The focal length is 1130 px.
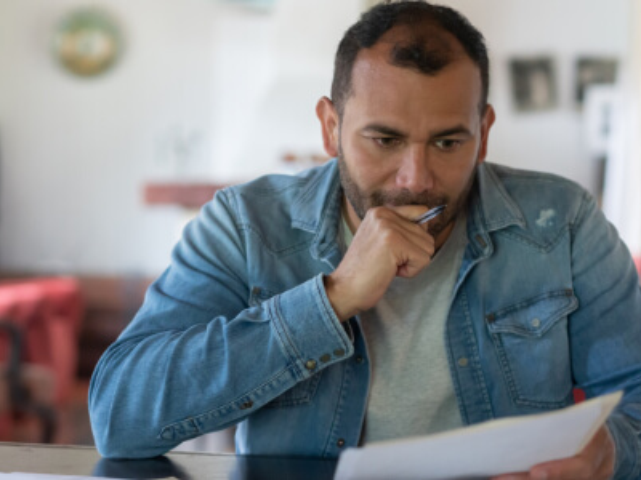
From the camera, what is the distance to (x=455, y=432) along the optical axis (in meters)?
0.88

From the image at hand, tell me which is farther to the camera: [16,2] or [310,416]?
[16,2]

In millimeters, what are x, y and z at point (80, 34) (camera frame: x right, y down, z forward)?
(-1387, -1192, 6548)

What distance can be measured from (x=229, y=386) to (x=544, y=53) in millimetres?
6121

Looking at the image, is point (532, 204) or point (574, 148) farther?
point (574, 148)

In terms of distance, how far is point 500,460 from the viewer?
3.16 ft

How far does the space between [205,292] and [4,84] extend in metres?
5.58

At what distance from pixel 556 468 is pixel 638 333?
0.41 meters

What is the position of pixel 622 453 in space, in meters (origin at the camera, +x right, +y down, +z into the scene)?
(0.30, 0.22, 1.15)

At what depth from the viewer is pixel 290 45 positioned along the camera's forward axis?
6678 mm

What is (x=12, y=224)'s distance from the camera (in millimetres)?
6712

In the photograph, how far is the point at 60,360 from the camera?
16.7ft

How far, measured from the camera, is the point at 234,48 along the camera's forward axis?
21.7ft

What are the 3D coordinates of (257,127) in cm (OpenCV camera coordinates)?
(-37, -66, 664)

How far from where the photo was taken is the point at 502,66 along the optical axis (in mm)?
7102

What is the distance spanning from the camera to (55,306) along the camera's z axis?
16.9 ft

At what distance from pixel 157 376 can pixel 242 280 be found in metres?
0.19

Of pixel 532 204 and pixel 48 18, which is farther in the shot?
pixel 48 18

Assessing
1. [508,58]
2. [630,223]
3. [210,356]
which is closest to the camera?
[210,356]

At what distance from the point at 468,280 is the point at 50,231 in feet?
18.3

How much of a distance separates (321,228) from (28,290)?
381 centimetres

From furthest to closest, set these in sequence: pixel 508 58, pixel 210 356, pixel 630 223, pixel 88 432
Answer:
1. pixel 508 58
2. pixel 630 223
3. pixel 88 432
4. pixel 210 356

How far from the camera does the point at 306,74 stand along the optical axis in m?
6.69
